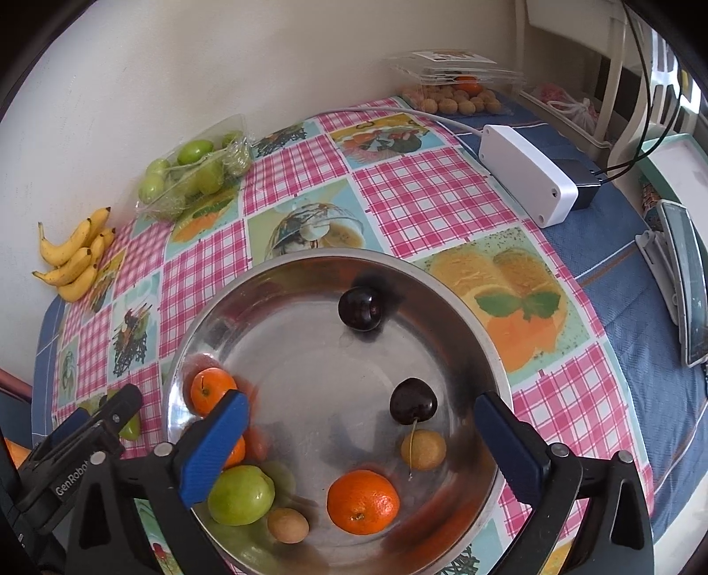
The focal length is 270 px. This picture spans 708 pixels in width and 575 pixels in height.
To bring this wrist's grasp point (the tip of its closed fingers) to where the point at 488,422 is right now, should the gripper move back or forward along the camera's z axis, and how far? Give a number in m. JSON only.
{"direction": "back", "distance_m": 0.038}

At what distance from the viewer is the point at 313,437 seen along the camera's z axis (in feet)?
0.54

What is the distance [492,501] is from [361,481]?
0.235ft

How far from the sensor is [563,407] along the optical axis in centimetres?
13.7

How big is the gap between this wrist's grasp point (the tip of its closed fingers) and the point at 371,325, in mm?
55

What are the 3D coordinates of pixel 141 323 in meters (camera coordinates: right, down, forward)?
(-0.251, 0.014, 0.240)

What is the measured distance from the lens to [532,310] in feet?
0.56

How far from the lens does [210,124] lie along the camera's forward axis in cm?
30.4

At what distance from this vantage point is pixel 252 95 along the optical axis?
0.29m

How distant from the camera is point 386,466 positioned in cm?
15.0

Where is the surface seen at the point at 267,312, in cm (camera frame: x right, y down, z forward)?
(-7.0, 0.1, 20.2)

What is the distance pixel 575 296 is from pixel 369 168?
0.758ft

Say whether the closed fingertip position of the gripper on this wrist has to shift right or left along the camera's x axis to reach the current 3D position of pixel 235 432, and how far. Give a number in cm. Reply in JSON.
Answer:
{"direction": "left", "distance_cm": 4.9}

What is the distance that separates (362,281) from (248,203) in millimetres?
185

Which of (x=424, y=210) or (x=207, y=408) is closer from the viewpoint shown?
(x=207, y=408)

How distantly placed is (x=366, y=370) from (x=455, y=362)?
5.9 cm

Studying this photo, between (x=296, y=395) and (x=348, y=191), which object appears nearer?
(x=296, y=395)

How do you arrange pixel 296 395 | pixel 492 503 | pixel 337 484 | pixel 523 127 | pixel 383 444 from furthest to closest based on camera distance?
pixel 523 127 → pixel 296 395 → pixel 383 444 → pixel 337 484 → pixel 492 503

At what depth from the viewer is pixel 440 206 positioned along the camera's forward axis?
8.81 inches

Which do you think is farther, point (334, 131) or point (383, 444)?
point (334, 131)

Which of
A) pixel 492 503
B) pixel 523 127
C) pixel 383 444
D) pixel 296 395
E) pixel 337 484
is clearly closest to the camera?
pixel 492 503

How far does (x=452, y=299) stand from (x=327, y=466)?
0.13 metres

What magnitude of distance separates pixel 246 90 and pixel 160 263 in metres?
0.28

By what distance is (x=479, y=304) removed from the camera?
0.593ft

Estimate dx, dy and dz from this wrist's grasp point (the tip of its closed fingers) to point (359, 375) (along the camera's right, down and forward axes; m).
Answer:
(-0.001, 0.005, 0.048)

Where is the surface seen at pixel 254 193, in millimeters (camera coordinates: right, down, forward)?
(-121, -137, 277)

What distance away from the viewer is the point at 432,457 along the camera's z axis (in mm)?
129
